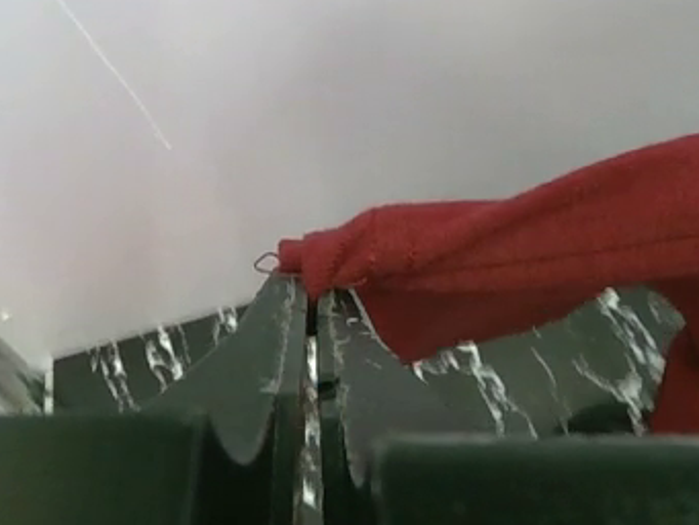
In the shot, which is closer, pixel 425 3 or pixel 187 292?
pixel 187 292

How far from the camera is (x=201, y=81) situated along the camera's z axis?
1.812 feet

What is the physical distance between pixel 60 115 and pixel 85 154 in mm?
43

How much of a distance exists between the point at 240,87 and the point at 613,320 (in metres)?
0.383

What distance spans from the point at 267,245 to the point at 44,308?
20.9cm

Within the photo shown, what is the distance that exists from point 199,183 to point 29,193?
129 millimetres

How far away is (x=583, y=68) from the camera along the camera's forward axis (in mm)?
636

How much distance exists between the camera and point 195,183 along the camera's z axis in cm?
63.3

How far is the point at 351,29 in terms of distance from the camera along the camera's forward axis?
54.8 centimetres

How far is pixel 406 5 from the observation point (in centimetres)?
54.4

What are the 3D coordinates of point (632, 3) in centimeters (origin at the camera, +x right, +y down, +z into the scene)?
(21.4, -19.6, 59.4)

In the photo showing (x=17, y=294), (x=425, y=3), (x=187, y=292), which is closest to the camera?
(x=187, y=292)

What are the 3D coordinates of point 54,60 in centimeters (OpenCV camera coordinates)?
(-19.4, -13.2, 50.8)

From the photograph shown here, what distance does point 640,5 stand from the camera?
0.596 m

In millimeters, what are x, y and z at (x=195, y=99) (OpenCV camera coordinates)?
(-110, -117, 563)

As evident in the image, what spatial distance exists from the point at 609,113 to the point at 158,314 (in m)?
0.639

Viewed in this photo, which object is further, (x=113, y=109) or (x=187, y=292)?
(x=113, y=109)

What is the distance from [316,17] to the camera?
1.748 ft

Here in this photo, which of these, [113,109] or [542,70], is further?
[542,70]

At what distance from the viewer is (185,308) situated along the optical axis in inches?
4.78

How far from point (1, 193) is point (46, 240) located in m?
0.066

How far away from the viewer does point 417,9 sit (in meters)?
0.549

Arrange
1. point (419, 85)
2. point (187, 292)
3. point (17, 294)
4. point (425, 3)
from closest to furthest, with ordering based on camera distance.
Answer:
point (187, 292), point (425, 3), point (419, 85), point (17, 294)
